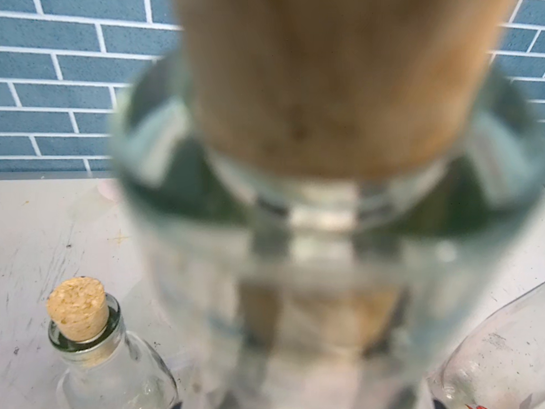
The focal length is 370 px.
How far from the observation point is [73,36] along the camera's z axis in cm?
48.6

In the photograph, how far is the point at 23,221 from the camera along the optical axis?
1.742 feet

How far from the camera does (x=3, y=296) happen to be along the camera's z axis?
1.537 ft

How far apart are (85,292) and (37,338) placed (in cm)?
32.7

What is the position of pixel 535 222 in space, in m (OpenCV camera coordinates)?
(0.465, 0.030, 0.616)

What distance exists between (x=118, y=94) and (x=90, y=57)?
0.185 feet

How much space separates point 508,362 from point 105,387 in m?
0.293

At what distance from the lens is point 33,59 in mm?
502

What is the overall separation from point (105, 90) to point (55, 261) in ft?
0.728

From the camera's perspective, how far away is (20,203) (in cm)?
54.6

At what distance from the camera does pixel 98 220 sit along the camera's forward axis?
0.540 metres

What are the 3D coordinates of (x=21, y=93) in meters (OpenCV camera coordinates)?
(-0.335, -0.142, 0.534)

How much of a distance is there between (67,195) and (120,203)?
74 millimetres

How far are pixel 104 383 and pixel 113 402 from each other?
1.7 cm

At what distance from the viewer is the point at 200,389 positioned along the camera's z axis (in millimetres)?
81

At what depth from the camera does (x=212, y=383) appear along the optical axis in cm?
7.8

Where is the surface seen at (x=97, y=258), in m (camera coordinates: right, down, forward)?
(-0.222, 0.065, 0.507)

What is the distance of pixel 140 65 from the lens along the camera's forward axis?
1.700 ft
